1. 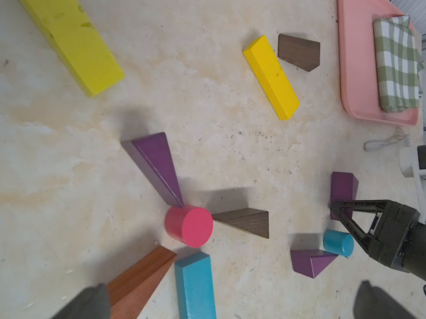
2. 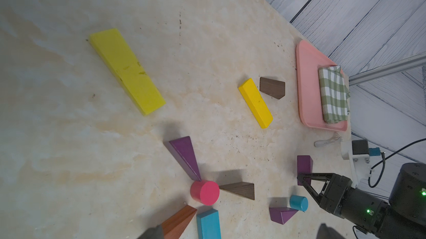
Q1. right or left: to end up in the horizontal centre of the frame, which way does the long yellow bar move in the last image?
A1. Right.

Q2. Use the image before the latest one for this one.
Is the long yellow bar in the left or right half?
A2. Left.

